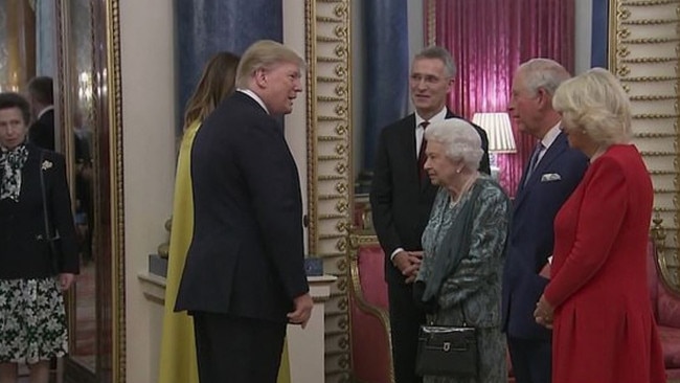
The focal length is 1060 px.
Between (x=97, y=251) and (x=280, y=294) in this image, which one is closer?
(x=280, y=294)

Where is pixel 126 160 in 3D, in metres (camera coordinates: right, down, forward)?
(-1.01, -0.15, 4.99)

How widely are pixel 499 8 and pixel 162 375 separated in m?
4.98

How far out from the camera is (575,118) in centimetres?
305

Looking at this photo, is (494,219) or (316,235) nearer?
(494,219)

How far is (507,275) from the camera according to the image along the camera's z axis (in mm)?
3400

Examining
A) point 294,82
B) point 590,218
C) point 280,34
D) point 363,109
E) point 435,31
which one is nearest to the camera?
point 590,218

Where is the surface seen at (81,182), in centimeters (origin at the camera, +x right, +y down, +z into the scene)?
(-136, -5, 557)

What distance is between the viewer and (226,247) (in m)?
3.33

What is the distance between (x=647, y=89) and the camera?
6.04 m

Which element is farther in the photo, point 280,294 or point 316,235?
point 316,235

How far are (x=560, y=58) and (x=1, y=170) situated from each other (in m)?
4.80

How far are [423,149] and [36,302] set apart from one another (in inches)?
75.6

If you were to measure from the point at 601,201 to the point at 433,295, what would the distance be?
2.99 feet

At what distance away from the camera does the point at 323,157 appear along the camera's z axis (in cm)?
559

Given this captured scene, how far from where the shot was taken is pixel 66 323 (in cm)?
530

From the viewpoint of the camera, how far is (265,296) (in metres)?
3.35

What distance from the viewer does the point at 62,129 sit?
5.91m

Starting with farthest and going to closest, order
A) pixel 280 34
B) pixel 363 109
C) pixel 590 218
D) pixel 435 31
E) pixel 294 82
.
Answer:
1. pixel 435 31
2. pixel 363 109
3. pixel 280 34
4. pixel 294 82
5. pixel 590 218

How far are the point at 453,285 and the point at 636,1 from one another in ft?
9.97

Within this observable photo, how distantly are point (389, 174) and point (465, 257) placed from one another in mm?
759

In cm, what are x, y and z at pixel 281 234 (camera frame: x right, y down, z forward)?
(-18, 13, 329)

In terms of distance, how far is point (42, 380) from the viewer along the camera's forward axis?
4.92 meters
